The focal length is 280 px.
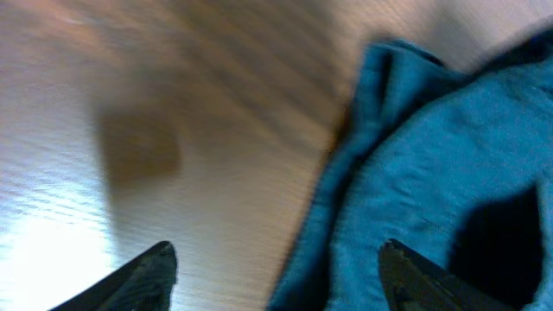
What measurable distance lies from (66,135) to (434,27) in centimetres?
22.2

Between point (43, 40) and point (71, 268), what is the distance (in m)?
0.09

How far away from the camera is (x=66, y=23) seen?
10.7cm

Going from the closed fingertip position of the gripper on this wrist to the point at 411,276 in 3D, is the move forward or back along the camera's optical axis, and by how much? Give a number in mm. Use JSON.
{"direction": "back", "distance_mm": 23}

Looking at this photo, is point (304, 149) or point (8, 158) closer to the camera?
point (8, 158)

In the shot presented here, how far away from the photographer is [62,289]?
116 mm

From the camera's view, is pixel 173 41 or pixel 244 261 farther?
pixel 244 261

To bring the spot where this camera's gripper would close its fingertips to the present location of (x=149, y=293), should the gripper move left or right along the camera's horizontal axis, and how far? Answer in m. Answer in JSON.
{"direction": "left", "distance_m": 0.036}

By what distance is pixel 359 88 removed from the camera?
169 millimetres

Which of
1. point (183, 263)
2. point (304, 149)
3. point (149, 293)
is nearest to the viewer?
point (149, 293)

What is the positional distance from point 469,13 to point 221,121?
20.1 centimetres

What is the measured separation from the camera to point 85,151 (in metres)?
0.11

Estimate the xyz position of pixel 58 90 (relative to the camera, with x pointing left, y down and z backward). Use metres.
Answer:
(0.086, -0.026, -0.108)

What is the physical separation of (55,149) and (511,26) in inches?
12.59

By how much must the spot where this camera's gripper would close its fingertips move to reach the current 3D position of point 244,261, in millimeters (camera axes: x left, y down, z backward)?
(17, 23, -55)

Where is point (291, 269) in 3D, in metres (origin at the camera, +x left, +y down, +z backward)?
(-0.008, 0.066, -0.162)

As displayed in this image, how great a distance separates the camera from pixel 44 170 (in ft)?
0.36

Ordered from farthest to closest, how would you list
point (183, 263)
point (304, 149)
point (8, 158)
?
1. point (304, 149)
2. point (183, 263)
3. point (8, 158)

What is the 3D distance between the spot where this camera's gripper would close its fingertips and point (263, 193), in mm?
57

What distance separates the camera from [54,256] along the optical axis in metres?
0.11

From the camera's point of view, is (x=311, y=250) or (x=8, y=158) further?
(x=311, y=250)

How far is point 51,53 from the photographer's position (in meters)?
0.11

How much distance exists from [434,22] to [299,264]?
183 millimetres

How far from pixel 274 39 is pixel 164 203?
97 millimetres

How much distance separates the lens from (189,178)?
13.3cm

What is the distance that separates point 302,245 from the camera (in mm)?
164

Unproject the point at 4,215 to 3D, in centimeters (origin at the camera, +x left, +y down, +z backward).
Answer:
(10.4, 2.3, -10.5)
